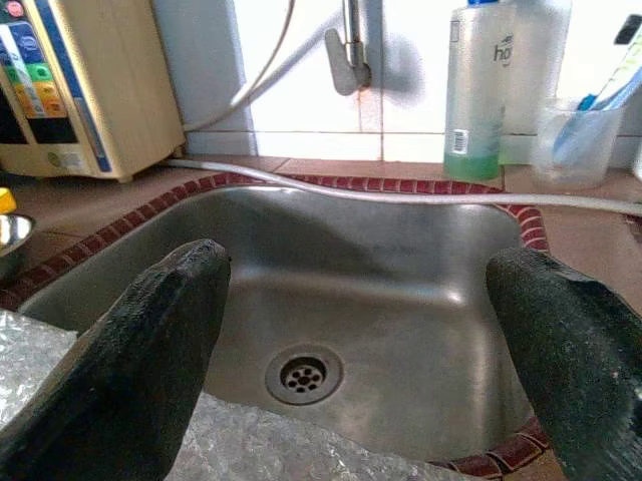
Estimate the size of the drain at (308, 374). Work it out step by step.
True size: about 8.5 cm
Endpoints: (266, 374), (341, 374)
Size in the image = 341 - 266 = 75 px
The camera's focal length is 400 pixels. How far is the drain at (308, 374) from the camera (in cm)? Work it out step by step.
Depth = focal length * true size / size in the image = 400 * 8.5 / 75 = 45.3 cm
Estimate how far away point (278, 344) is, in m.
0.483
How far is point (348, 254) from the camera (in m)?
0.506
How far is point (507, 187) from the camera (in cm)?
42.0
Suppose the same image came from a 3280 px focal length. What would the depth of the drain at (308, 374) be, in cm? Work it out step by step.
Depth = focal length * true size / size in the image = 3280 * 8.5 / 75 = 371.7 cm
